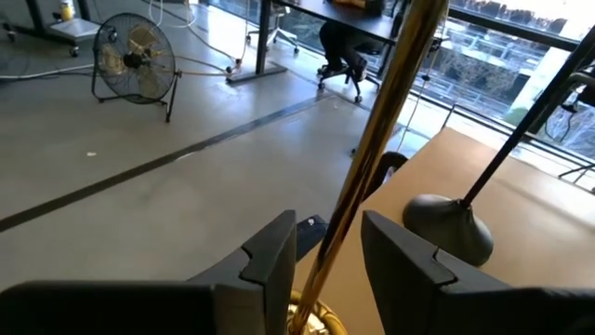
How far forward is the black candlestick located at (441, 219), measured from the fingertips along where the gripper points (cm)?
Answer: 9.9cm forward.
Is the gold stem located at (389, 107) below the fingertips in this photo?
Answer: No.
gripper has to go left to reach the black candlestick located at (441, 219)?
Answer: no
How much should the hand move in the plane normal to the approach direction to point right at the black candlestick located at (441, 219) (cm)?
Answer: Move 9.3cm right and 5.3cm down.
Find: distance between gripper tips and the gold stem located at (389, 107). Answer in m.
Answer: That's about 0.056m.
